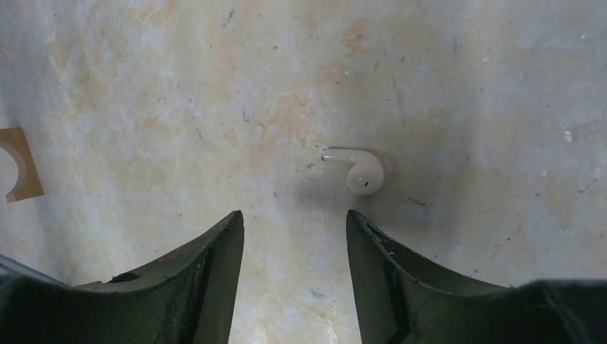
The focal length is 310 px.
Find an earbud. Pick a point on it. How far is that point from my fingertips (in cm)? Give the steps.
Where the fingertips would meet: pixel (295, 217), depth ≈ 14.9 cm
Earbud: pixel (365, 175), depth ≈ 14.3 cm
Ahead = object depth − fingertip depth = 14.3 − 14.9 = -0.6 cm
Right of the fingertips ≈ 3.2 cm
Down from the fingertips ≈ -2.0 cm
Distance = √(ahead² + right² + down²) = √((-0.6)² + 3.2² + (-2.0)²) = 3.8 cm
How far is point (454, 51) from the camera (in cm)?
11.5
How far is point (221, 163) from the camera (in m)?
0.189
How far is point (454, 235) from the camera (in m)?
0.129
